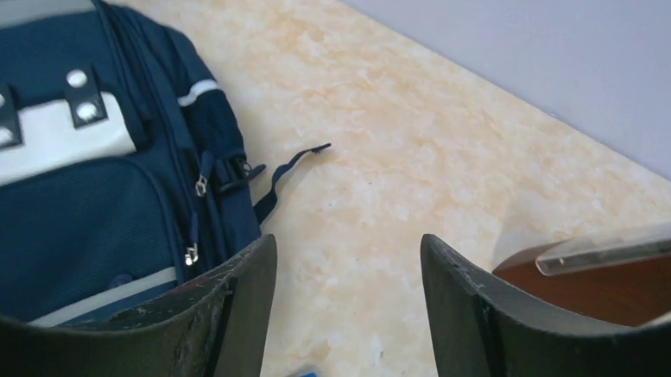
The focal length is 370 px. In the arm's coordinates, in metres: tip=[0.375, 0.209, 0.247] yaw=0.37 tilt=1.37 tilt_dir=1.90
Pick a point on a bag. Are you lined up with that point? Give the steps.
Bag: pixel (79, 212)
Going straight down, the gripper lands at: (304, 326)
Gap right in the image: about -0.169 m
Gap up in the image: about 0.056 m
Image right, in the arm's axes = (cos(yaw), sin(yaw)) = (cos(0.37), sin(0.37)) = (0.932, 0.362)
Image up, in the arm's axes = (-sin(yaw), cos(yaw)) = (-0.362, 0.932)
Move = gap right * image right + gap up * image up = -0.169 * (0.932, 0.362) + 0.056 * (-0.362, 0.932) = (-0.178, -0.009) m
New position = tip + move = (0.375, 0.209) + (-0.178, -0.009) = (0.197, 0.200) m
Distance to move = sqrt((-0.178)^2 + (-0.009)^2) = 0.178 m
Lined up (within 0.02 m)? 0.178 >= 0.02, so no
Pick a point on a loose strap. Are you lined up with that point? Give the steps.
Loose strap: pixel (291, 165)
Going straight down, the gripper lands at: (304, 326)
Gap right in the image: about -0.026 m
Gap up in the image: about 0.168 m
Image right, in the arm's axes = (cos(yaw), sin(yaw)) = (cos(0.37), sin(0.37)) = (0.932, 0.362)
Image up, in the arm's axes = (-sin(yaw), cos(yaw)) = (-0.362, 0.932)
Move = gap right * image right + gap up * image up = -0.026 * (0.932, 0.362) + 0.168 * (-0.362, 0.932) = (-0.085, 0.147) m
New position = tip + move = (0.375, 0.209) + (-0.085, 0.147) = (0.290, 0.356) m
Distance to move = sqrt((-0.085)^2 + 0.147^2) = 0.170 m
Lined up (within 0.02 m)? 0.170 >= 0.02, so no
